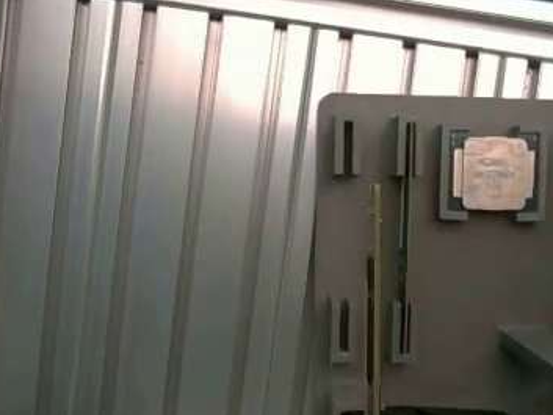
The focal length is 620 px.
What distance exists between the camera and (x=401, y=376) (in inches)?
14.76

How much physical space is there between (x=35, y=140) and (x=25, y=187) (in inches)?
1.15

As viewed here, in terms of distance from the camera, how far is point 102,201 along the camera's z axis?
38.9 cm

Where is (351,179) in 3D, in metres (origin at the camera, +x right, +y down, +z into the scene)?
(0.046, -0.017, 0.376)

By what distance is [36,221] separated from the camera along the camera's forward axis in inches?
15.38

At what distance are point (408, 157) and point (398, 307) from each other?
3.49 inches

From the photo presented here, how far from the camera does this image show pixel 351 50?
0.38m

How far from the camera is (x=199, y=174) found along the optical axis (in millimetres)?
388

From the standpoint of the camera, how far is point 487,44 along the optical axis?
0.38 metres

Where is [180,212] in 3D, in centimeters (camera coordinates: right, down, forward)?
(-5.8, 0.3, 38.7)

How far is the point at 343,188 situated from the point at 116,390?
0.623 ft

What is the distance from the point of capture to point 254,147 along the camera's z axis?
38.5cm

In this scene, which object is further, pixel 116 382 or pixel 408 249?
pixel 116 382

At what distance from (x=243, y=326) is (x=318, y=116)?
0.14 metres

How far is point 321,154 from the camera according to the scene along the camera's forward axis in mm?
378

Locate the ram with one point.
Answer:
(375,318)

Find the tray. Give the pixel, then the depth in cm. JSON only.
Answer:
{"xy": [458, 301], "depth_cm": 37.5}

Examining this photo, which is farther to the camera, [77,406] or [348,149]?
[77,406]
